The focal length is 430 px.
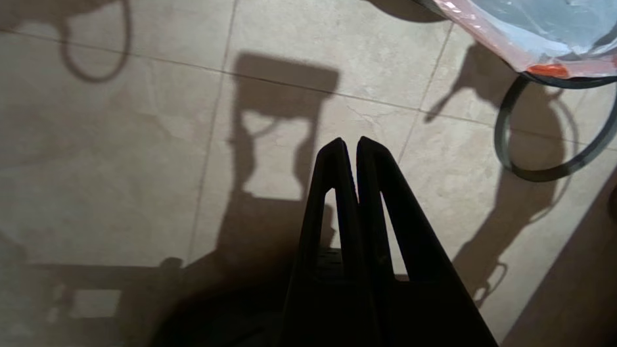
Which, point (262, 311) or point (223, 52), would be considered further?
point (262, 311)

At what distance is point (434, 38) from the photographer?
2.010 ft

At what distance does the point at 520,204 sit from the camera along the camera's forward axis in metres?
0.821

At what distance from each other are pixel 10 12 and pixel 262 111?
313mm

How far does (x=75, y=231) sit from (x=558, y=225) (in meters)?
0.896

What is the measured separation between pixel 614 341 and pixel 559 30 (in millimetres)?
1220

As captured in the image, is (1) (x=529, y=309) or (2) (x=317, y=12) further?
(1) (x=529, y=309)

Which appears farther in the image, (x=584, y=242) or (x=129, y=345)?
(x=584, y=242)

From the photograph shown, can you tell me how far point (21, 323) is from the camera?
688 mm

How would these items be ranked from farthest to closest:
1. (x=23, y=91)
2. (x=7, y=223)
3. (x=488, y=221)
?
(x=488, y=221)
(x=7, y=223)
(x=23, y=91)

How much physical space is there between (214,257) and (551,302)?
813 millimetres

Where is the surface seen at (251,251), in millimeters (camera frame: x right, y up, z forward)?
(-97, -132, 726)

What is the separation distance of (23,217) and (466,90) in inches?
26.76

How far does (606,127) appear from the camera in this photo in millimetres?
771

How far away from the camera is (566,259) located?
0.940m

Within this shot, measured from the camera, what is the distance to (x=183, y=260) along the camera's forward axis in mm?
703

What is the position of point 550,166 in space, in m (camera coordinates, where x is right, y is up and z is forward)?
(0.452, 0.013, 0.789)

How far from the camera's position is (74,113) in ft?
1.813

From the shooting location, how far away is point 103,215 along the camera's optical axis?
0.632m

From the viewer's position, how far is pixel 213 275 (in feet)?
2.404

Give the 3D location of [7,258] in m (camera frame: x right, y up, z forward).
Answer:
(-0.442, -0.125, 0.629)

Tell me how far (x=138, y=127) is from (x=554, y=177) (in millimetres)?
736

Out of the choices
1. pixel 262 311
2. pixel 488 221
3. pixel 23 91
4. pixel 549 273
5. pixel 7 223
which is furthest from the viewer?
pixel 549 273
